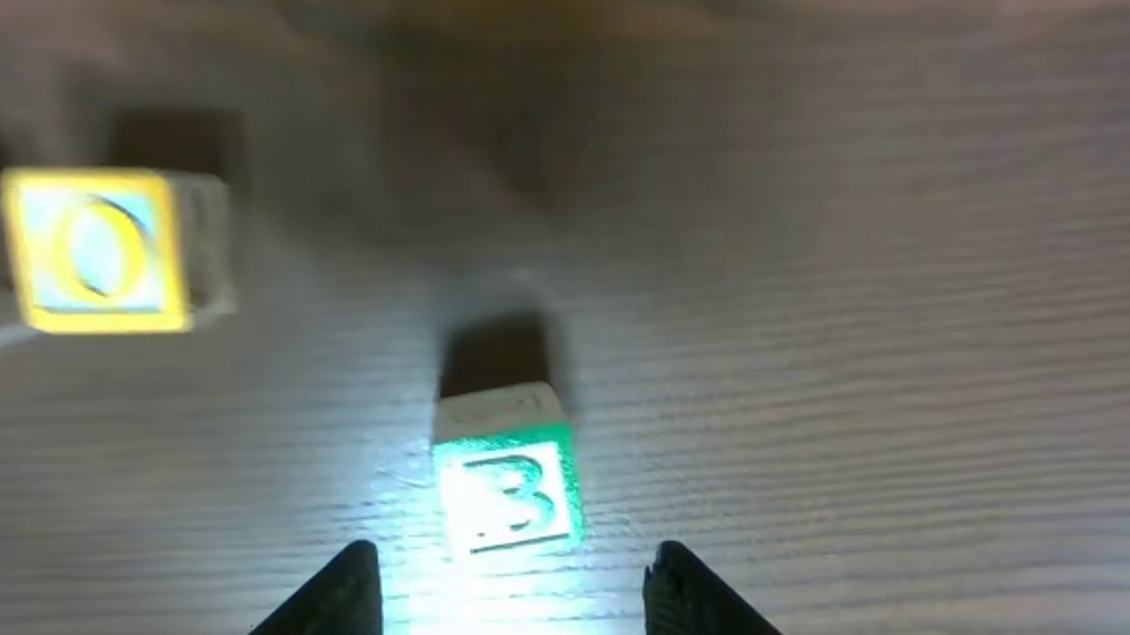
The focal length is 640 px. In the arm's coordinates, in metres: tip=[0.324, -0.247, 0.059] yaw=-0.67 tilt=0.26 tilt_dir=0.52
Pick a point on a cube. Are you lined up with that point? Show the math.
Cube: at (506, 463)
Spot straight below the gripper: (487, 483)
Error right in the image: about 0.004 m
Error up in the image: about 0.005 m
Image right, in the arm's axes = (cos(yaw), sin(yaw)) = (cos(-0.67), sin(-0.67)) = (0.784, -0.621)
Image up, in the arm's axes = (-sin(yaw), cos(yaw)) = (0.621, 0.784)
Move = error right * image right + error up * image up = 0.004 * (0.784, -0.621) + 0.005 * (0.621, 0.784) = (0.006, 0.001) m
Goal = tip + move = (0.324, -0.247) + (0.006, 0.001) = (0.330, -0.246) m
Length of the move = sqrt(0.006^2 + 0.001^2) = 0.006 m
Lined up (within 0.02 m)? 0.006 < 0.02, so yes
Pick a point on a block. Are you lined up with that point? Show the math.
Block: at (118, 232)
Spot straight below the gripper: (487, 483)
Error right in the image: about -0.067 m
Error up in the image: about 0.050 m
Image right, in the arm's axes = (cos(yaw), sin(yaw)) = (cos(-0.67), sin(-0.67)) = (0.784, -0.621)
Image up, in the arm's axes = (-sin(yaw), cos(yaw)) = (0.621, 0.784)
Move = error right * image right + error up * image up = -0.067 * (0.784, -0.621) + 0.050 * (0.621, 0.784) = (-0.021, 0.081) m
Goal = tip + move = (0.324, -0.247) + (-0.021, 0.081) = (0.303, -0.166) m
Length of the move = sqrt((-0.021)^2 + 0.081^2) = 0.084 m
Lined up (within 0.02 m)? 0.084 >= 0.02, so no
